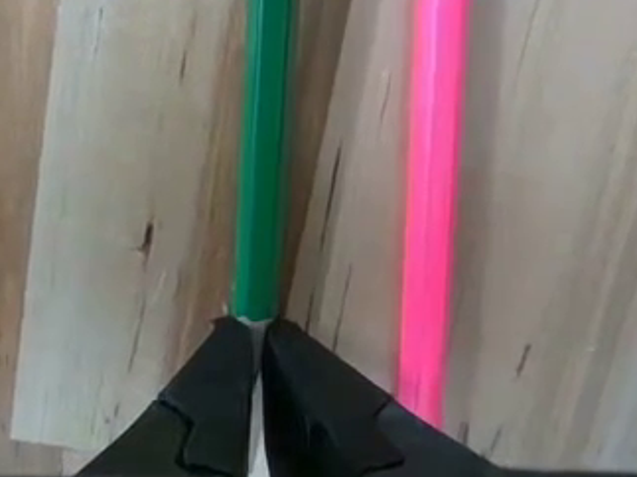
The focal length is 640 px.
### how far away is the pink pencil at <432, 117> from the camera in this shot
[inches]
4 inches

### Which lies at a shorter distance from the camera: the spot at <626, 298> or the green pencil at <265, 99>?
The green pencil at <265, 99>

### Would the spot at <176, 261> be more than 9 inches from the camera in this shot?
No

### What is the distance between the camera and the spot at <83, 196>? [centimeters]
10 centimeters

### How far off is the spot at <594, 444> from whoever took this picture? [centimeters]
12 centimeters

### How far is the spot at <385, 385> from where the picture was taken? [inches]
5 inches

